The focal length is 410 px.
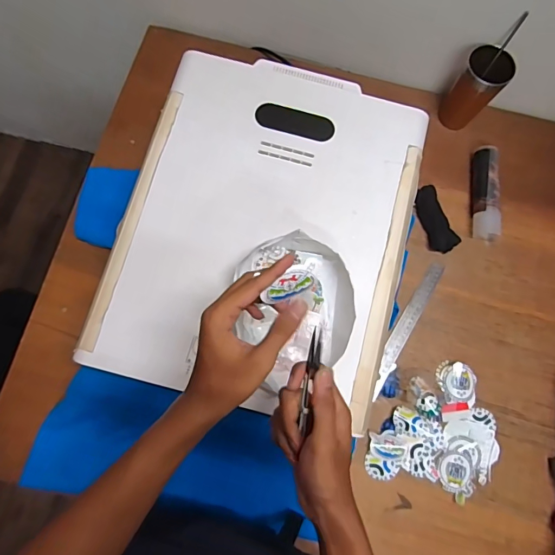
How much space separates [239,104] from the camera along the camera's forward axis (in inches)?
24.71

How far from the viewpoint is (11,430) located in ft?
2.17

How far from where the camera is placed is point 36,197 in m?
1.62

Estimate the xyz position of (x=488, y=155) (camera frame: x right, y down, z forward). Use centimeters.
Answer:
(40.4, -23.3, 78.3)

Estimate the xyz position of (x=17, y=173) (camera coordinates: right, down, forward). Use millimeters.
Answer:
(-1046, -419, 1640)

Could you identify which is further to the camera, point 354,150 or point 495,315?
point 495,315

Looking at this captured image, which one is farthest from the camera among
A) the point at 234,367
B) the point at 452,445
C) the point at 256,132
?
the point at 452,445

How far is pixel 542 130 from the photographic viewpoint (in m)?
0.92

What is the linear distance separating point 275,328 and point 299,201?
11.39 inches

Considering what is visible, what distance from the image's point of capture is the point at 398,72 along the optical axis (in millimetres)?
842

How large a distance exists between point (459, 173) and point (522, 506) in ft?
1.98

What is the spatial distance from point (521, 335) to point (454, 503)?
0.31m

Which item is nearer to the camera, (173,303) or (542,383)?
(173,303)

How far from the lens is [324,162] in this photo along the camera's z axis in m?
0.61

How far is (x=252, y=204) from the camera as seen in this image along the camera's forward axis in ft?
1.99

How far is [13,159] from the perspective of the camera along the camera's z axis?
164.8 centimetres

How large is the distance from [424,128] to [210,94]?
33.6 cm

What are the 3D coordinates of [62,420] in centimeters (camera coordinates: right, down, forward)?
(-33.5, 22.2, 63.5)

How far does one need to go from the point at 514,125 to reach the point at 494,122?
6.8 cm

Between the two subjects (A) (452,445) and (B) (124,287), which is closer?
(B) (124,287)

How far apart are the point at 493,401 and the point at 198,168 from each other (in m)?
0.64

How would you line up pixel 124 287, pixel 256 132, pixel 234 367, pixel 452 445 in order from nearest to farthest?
pixel 234 367 < pixel 124 287 < pixel 256 132 < pixel 452 445

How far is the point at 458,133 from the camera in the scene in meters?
0.84
